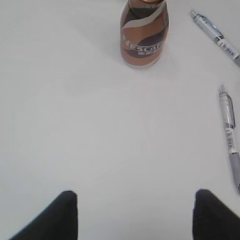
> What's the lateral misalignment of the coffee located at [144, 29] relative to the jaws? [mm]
11 millimetres to the right.
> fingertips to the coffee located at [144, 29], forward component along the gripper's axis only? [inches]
9.9 inches.
